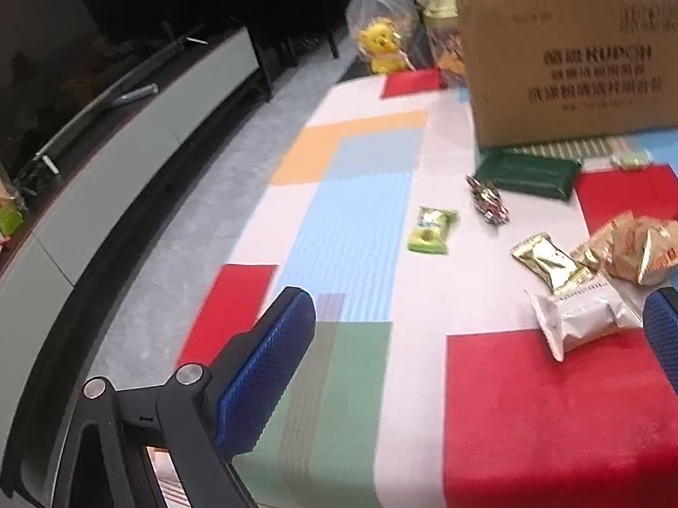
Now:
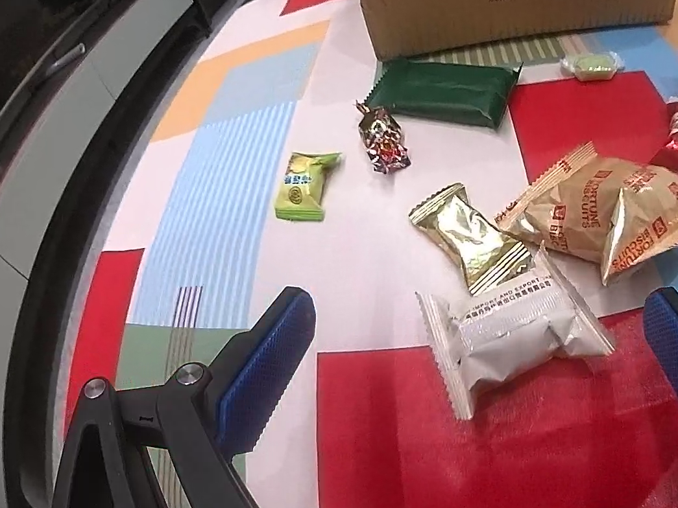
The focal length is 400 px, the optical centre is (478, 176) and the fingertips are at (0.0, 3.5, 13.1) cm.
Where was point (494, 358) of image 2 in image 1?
[576, 322]
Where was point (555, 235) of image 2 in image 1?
[608, 262]
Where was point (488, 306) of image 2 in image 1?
[571, 295]
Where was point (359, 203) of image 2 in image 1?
[474, 242]
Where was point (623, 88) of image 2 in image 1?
[652, 175]
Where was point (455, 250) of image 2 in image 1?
[545, 271]
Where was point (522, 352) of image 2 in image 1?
[592, 320]
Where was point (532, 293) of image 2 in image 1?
[598, 288]
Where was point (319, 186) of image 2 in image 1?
[444, 230]
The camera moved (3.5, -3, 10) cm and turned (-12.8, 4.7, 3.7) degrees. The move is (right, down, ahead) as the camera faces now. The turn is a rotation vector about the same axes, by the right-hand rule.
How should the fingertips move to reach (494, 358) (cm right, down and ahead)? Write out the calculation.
In image 1: (576, 322)
Lens distortion: noticeable, but triangulation still works here
With the camera's turn undone = (576, 322) rotated by (12.8, -4.7, -3.7) degrees = (543, 220)
Parallax in y = 220 - 358 = -138 px
Pixels from centre = 220 - 176 = 44 px
Depth = (focal length * move down - pixels from centre * move ahead) / parallax = (400 * (-3) - 44 * 10) / (-138) = (-1200 - 440) / (-138) = -1640 / (-138) = 11.9 cm
Right of the camera ~ 0.5 cm
Down from the camera ~ 5.9 cm
Offset = (right, down, depth) - fingertips = (0.5, 5.9, 11.9) - (0.0, 3.5, 13.1) = (0.5, 2.4, -1.2) cm
Between the fingers? no
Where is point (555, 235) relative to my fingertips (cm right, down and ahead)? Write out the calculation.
In image 1: (608, 262)
Lens distortion: small
With the camera's turn undone = (608, 262) rotated by (12.8, -4.7, -3.7) degrees = (572, 163)
Parallax in y = 163 - 235 = -72 px
Pixels from centre = 163 - 176 = -13 px
Depth = (focal length * move down - pixels from centre * move ahead) / parallax = (400 * (-3) - (-13) * 10) / (-72) = (-1200 - (-130)) / (-72) = -1070 / (-72) = 14.9 cm
Right of the camera = (x - centre x) * depth / focal length = (555 - 478) * 14.9 / 400 = 2.9 cm
Down from the camera = (y - centre y) * depth / focal length = (235 - 176) * 14.9 / 400 = 2.2 cm
Offset = (right, down, depth) - fingertips = (2.9, 2.2, 14.9) - (0.0, 3.5, 13.1) = (2.9, -1.3, 1.8) cm
Between the fingers? no
